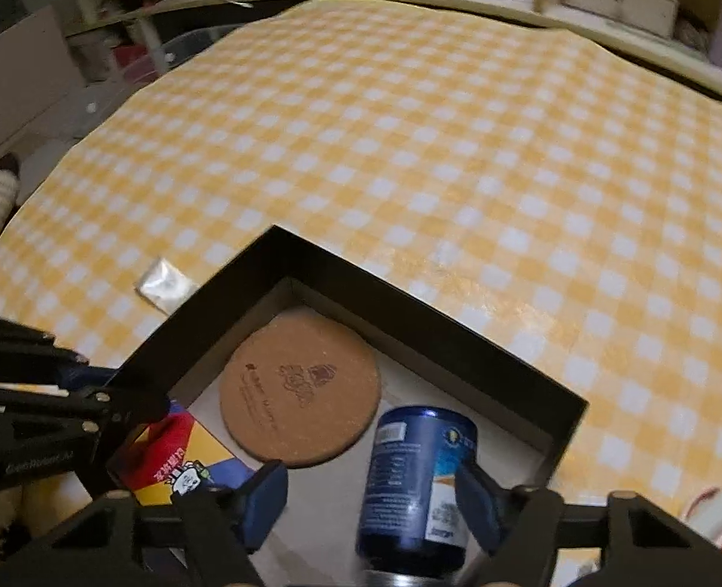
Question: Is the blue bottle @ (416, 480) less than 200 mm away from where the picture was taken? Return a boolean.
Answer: True

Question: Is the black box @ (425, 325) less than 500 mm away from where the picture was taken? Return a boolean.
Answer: True

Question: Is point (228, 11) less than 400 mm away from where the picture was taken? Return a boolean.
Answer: False

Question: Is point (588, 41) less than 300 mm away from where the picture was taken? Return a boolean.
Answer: False

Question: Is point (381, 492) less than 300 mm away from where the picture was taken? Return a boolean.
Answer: True

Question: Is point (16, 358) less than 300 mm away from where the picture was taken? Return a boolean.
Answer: True

